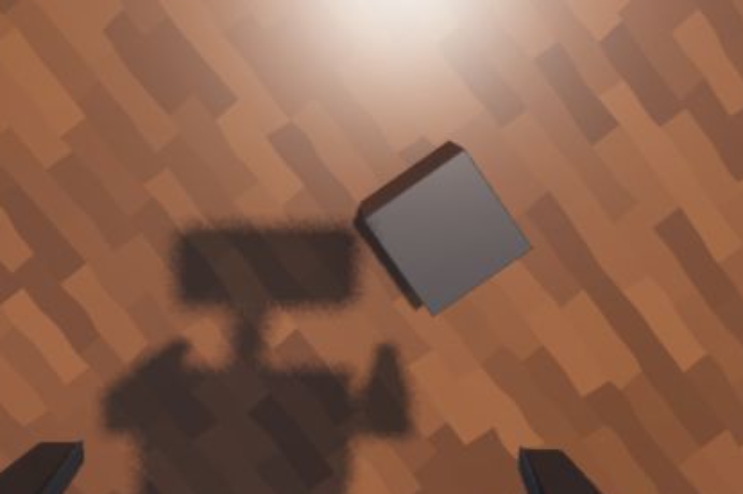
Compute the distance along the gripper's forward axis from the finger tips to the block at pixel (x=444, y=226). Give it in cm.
17.6cm
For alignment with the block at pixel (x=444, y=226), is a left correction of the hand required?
no
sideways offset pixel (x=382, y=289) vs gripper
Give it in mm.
right 19mm
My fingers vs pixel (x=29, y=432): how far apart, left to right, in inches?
left 5.6in
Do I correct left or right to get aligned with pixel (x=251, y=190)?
left
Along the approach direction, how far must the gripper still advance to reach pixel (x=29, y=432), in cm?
21.5cm
